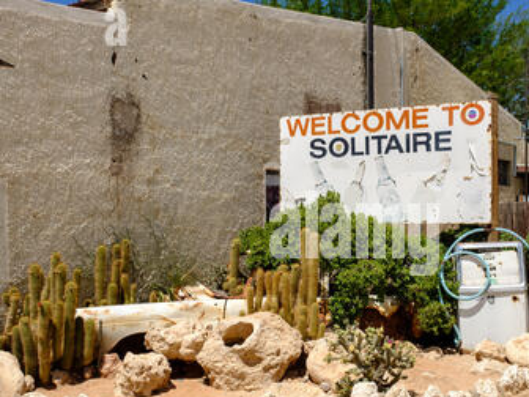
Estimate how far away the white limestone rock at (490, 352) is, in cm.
707.4
